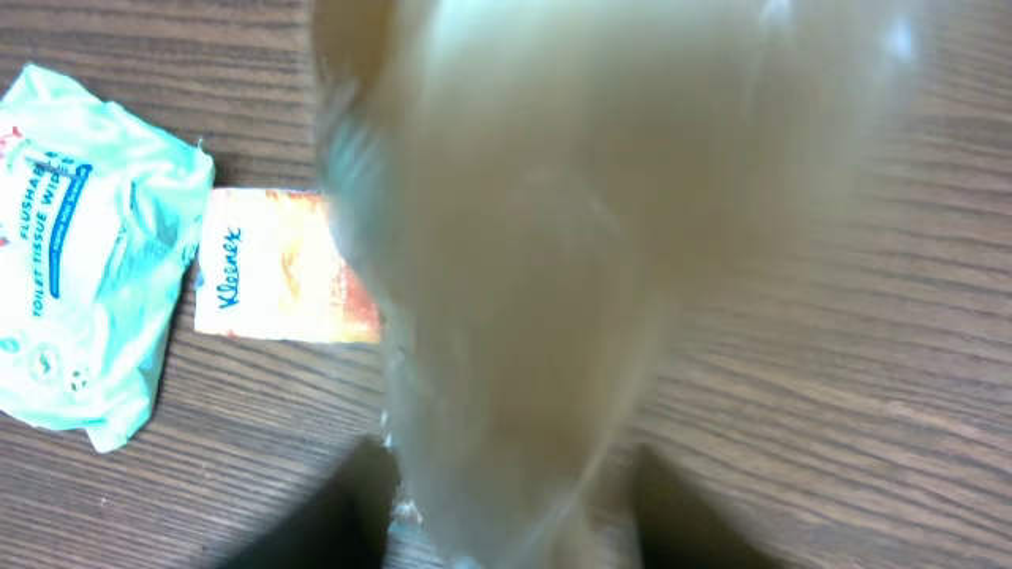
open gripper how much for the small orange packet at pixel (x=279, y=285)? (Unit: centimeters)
5 centimeters
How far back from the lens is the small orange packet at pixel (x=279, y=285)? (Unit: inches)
7 inches
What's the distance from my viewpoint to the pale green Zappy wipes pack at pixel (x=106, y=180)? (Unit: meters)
0.17 meters
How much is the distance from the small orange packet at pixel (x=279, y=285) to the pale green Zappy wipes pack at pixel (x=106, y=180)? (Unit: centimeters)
7 centimeters
